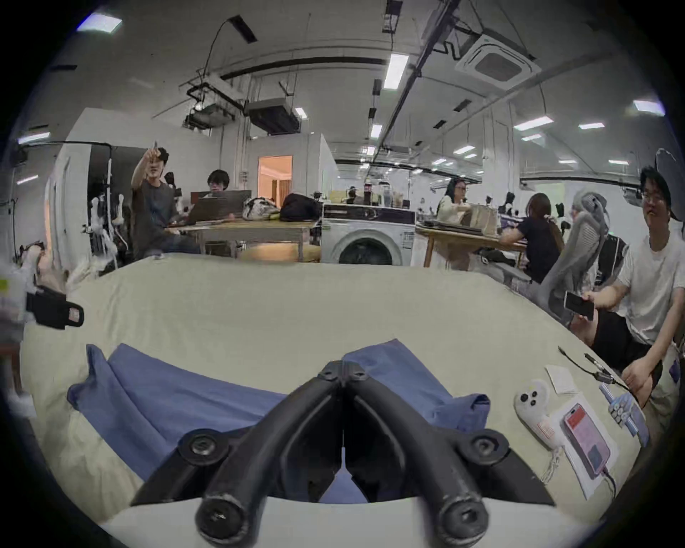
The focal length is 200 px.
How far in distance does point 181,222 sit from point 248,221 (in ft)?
1.528

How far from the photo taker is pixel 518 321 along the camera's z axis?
46.4 centimetres

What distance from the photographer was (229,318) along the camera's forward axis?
0.435 meters

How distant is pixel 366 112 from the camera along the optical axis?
18.480ft

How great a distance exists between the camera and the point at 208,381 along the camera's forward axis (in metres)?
0.250

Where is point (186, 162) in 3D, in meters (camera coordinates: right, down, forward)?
(-3.940, -2.825, 3.608)

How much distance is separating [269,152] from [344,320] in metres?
6.454

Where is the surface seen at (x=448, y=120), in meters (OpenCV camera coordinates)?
(4.069, -5.887, 5.561)

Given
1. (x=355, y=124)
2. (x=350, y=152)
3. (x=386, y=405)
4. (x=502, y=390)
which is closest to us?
(x=386, y=405)

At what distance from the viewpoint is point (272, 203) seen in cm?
120.3

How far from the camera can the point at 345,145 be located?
6826mm

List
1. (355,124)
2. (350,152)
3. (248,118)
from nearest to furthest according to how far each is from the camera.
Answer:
(248,118)
(355,124)
(350,152)

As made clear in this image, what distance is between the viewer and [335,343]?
1.272ft

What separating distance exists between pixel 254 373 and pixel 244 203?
119.4cm

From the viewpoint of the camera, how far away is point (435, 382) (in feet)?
0.935

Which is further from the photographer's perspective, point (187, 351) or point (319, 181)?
point (319, 181)

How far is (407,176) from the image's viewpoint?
7.227 meters

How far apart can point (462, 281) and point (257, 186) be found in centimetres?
634.5

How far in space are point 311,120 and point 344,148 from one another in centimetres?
167.8

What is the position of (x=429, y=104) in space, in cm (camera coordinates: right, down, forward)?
(311.9, -606.8, 511.7)

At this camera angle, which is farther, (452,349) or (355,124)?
(355,124)

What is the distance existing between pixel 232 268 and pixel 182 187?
195.29 inches

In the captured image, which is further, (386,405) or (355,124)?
(355,124)
